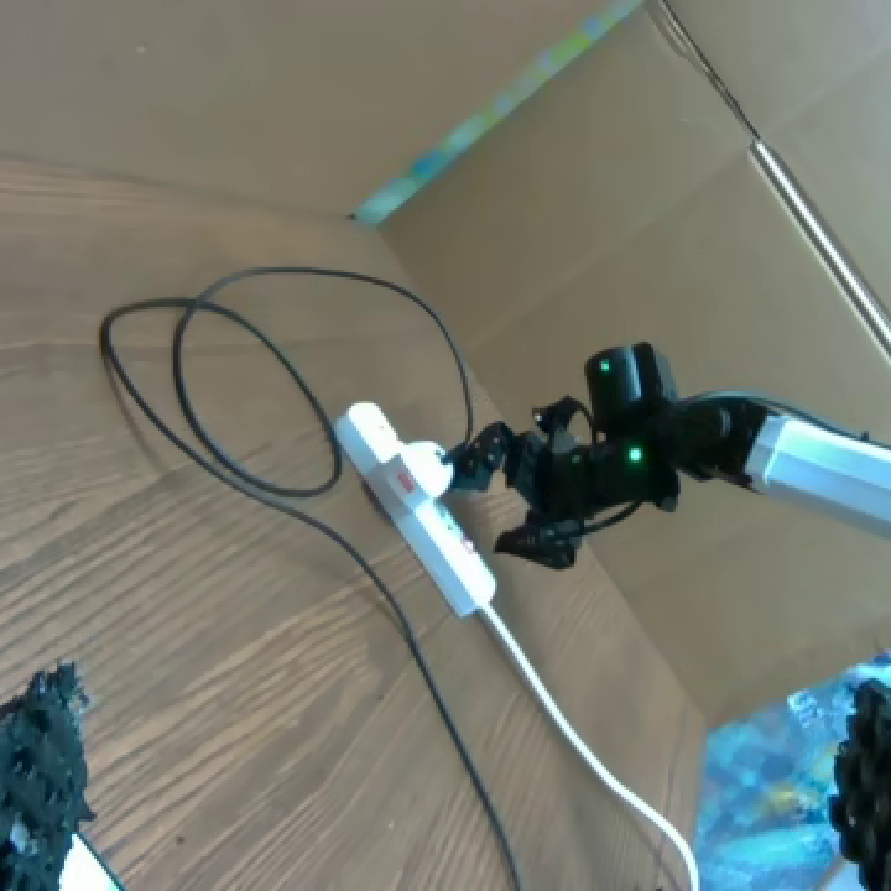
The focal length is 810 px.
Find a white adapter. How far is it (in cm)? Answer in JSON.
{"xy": [407, 471], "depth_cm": 66.8}
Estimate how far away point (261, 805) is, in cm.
42.8
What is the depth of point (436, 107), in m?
0.901
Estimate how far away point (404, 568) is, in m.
0.674
